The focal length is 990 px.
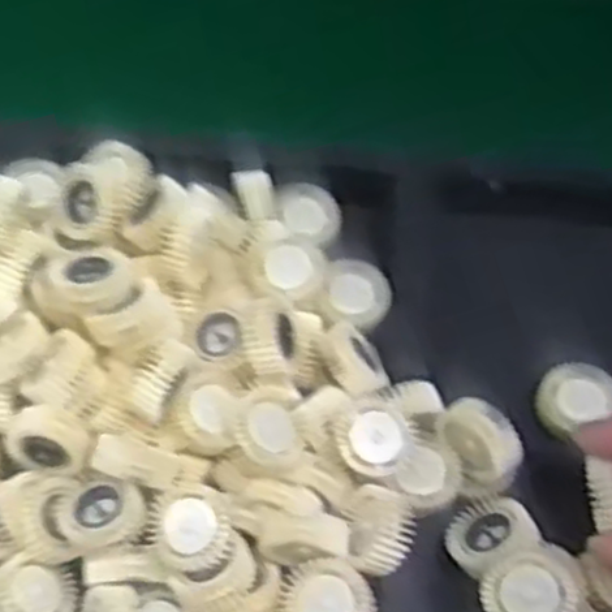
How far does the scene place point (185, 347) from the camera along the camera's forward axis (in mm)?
371

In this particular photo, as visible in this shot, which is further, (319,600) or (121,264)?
(121,264)

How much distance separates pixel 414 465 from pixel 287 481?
0.05m

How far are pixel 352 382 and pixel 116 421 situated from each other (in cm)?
9.2

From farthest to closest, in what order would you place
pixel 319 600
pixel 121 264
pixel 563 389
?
pixel 563 389, pixel 121 264, pixel 319 600

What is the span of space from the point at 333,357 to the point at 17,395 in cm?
12.3

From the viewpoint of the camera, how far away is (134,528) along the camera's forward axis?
34.5 centimetres

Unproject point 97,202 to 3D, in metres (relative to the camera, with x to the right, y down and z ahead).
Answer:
(-0.086, -0.043, 0.404)

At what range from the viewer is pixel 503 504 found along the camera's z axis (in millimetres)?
375

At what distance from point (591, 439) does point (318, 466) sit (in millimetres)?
96

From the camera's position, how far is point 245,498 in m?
0.36

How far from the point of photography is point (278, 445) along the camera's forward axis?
1.193 feet

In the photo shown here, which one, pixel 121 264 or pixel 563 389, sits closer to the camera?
pixel 121 264

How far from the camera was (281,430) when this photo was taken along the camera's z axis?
36.8 cm

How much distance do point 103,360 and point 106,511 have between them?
0.208 ft

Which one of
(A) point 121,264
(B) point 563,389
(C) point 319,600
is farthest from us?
(B) point 563,389

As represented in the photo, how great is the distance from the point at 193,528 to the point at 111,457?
0.04m

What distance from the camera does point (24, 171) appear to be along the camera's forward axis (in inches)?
16.99

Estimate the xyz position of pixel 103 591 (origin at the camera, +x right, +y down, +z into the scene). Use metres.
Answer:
(-0.073, 0.104, 0.345)

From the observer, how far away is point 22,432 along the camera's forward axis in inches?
14.16

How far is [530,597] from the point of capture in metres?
0.35

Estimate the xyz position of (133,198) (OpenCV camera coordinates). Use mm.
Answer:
(-71, -45, 407)
